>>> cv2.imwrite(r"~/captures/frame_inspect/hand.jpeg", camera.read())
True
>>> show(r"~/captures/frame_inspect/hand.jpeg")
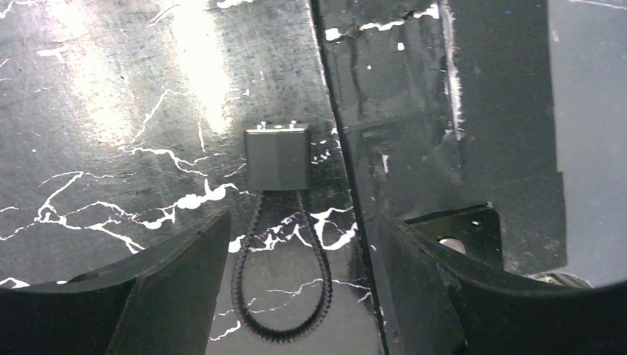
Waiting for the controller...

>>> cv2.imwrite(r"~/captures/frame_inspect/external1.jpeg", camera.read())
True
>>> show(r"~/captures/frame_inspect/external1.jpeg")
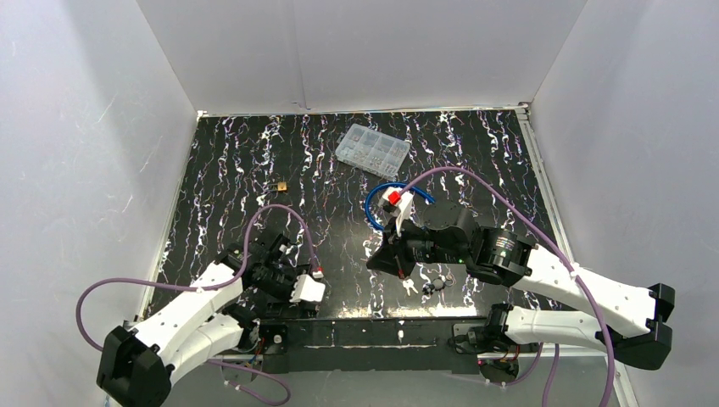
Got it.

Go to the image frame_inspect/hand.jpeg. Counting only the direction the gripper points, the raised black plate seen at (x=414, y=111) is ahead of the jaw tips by 6 cm.
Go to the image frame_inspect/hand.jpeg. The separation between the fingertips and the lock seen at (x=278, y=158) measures 3 cm.
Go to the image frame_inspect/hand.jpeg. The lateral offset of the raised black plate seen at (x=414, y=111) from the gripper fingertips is 6 cm to the right.
